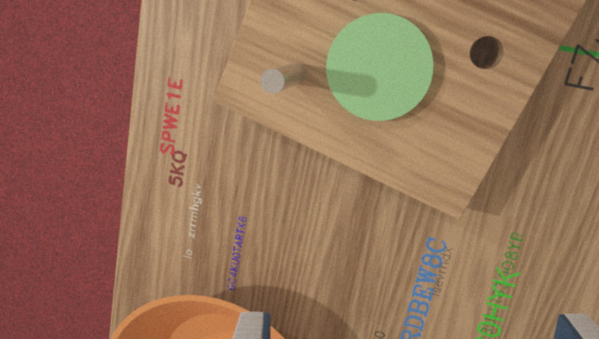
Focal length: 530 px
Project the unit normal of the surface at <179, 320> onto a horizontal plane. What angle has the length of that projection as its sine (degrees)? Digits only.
49
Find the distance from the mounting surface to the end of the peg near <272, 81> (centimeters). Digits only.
5.1
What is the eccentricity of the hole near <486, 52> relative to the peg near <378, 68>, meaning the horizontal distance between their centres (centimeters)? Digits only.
5.4
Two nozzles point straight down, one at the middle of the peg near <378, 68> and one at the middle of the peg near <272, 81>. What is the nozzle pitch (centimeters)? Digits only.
4.5
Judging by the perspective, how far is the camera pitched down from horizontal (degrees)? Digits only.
72
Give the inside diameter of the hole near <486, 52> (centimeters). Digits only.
1.6
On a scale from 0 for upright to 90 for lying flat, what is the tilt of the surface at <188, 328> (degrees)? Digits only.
90
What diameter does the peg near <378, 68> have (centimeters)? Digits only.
5.5
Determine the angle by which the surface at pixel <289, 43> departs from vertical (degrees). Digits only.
90
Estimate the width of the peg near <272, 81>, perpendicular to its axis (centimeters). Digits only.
1.1
